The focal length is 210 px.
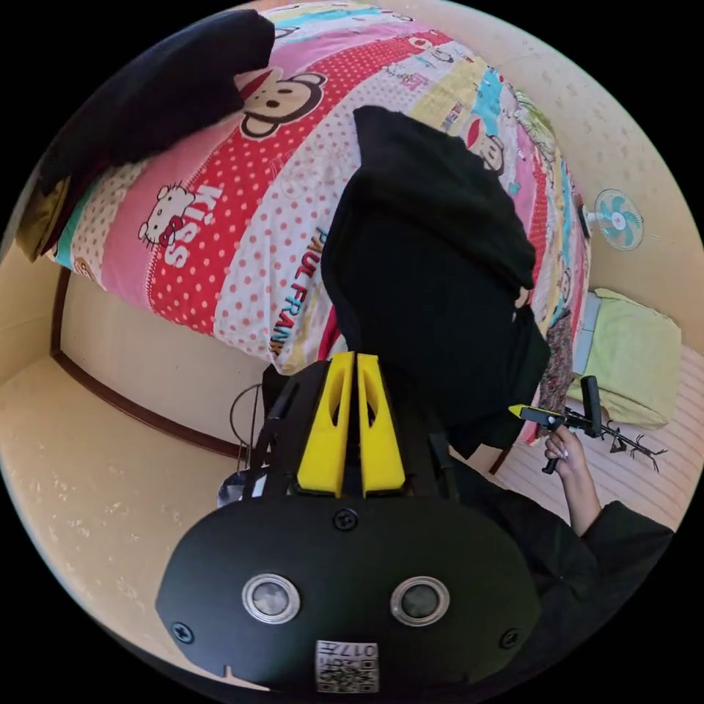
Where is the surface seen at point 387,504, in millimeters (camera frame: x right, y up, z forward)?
(9, -41, 49)

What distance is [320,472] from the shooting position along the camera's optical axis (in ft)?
0.204

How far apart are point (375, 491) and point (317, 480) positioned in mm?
19

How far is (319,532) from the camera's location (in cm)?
4.3

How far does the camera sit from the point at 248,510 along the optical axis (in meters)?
0.045

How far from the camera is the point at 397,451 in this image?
0.070 m

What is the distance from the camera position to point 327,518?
4.6 cm

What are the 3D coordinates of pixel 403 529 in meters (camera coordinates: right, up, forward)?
(0.013, -0.046, 0.043)

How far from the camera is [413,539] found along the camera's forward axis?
0.134 ft

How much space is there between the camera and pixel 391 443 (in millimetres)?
73

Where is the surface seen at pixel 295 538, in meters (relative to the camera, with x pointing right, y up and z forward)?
(-0.016, -0.047, 0.041)

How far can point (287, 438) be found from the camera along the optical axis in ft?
0.238

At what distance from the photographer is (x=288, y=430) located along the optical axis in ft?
0.249
